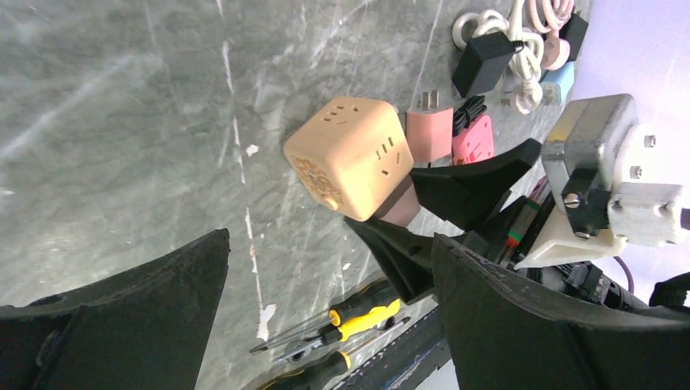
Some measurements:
Sliding the pink charger over to the black plug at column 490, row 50 would move it in the image in this vertical direction: up.
Best lateral move for the gripper to line up with the pink charger: right.
Looking at the gripper, you'd find the black plug off to the right in this shot.
Carrying the beige cube socket to the black plug means a horizontal move to the right in the frame.
Toward the beige cube socket, the black plug must move in the image in this vertical direction: down.
toward the beige cube socket, the camera-relative depth direction for the black plug: closer
